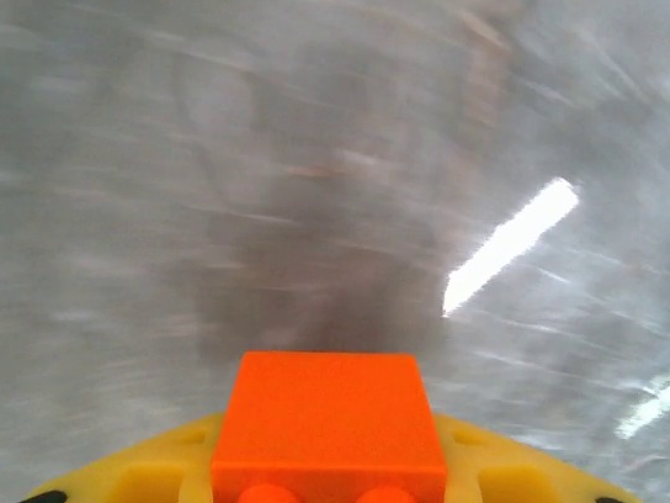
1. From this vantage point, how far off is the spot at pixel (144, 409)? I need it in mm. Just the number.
113
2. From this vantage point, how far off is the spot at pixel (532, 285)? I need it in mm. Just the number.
107
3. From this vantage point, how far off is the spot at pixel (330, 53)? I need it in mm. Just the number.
93
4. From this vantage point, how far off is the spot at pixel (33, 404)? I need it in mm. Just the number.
112
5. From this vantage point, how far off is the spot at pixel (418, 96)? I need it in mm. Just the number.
95
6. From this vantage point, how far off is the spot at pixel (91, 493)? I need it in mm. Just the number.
61
